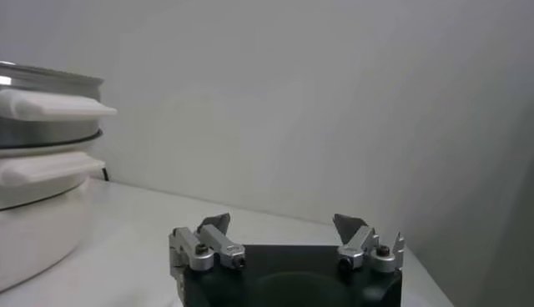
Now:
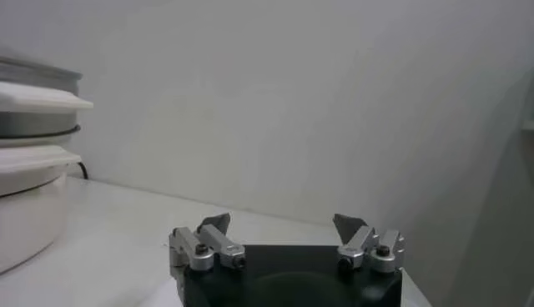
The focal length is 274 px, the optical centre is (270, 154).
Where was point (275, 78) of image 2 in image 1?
[294, 78]
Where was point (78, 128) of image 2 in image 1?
[100, 132]
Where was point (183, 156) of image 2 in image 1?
[201, 158]
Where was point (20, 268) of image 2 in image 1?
[48, 272]
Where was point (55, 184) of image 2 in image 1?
[79, 189]
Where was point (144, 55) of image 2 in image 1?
[163, 58]
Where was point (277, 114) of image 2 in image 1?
[296, 116]
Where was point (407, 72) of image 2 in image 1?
[433, 71]
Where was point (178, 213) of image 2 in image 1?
[198, 216]
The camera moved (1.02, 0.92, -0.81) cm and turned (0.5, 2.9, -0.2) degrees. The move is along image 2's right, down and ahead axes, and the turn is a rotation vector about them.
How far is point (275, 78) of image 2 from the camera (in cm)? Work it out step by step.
Same point in image 1: (294, 78)
Lens distortion: small
Corrected for the turn = (294, 78) rotated by (-0.5, -2.9, 0.2) degrees = (280, 81)
Shift in x = 280 - 275 = 5 px, too small to triangulate
Depth ≈ 52.5 cm
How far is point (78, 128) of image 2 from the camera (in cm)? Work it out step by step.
Same point in image 1: (100, 132)
Lens distortion: small
Corrected for the turn = (100, 132) rotated by (-0.5, -2.9, 0.2) degrees = (80, 133)
Shift in y = 133 - 128 = 5 px, too small to triangulate
Depth ≈ 35.6 cm
